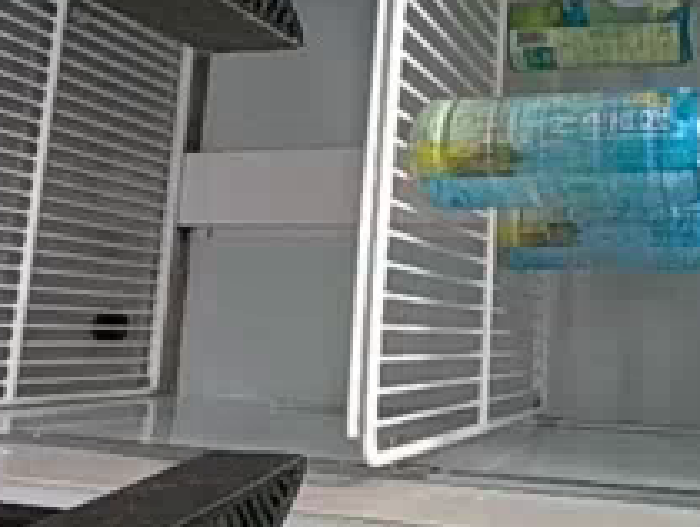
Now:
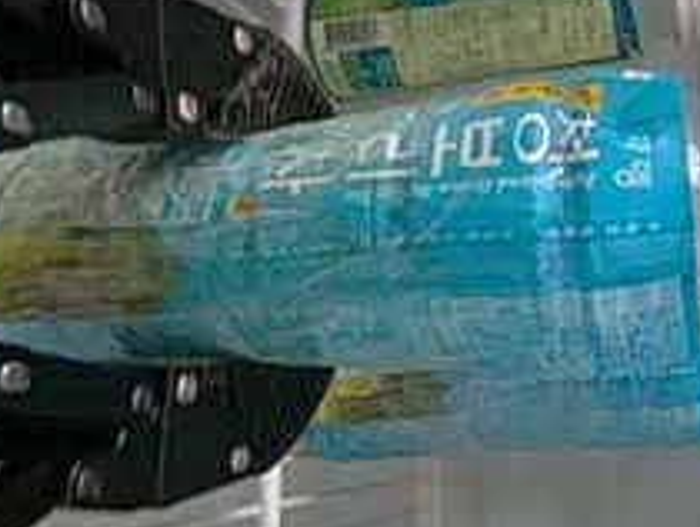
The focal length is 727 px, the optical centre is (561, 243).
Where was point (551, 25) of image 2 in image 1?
[644, 43]
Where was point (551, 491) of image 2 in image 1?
[614, 316]
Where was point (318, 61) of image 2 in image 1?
[511, 51]
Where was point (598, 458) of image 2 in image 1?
[645, 298]
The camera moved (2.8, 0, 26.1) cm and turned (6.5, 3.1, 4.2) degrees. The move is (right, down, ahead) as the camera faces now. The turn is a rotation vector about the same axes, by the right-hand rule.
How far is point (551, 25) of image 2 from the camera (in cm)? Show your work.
Same point in image 1: (644, 43)
Lens distortion: small
Corrected for the turn = (644, 43) rotated by (-6.5, -3.1, -4.2) degrees = (591, 126)
Shift in y = 126 − 25 = 101 px
Pixels from centre = 126 − 243 = -117 px
Depth = (focal length × move down − pixels from centre × move ahead) ÷ shift = (727 × 0 − (-117) × 26.1) ÷ 101 = (0 − (-3053.7)) ÷ 101 = 3053.7 ÷ 101 = 30.2 cm
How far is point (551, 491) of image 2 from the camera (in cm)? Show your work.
Same point in image 1: (614, 316)
Lens distortion: small
Corrected for the turn = (614, 316) rotated by (-6.5, -3.1, -4.2) degrees = (583, 398)
Shift in y = 398 − 491 = -93 px
Pixels from centre = 398 − 243 = 155 px
Depth = (focal length × move down − pixels from centre × move ahead) ÷ shift = (727 × 0 − 155 × 26.1) ÷ (-93) = (0 − 4045.5) ÷ (-93) = -4045.5 ÷ (-93) = 43.5 cm
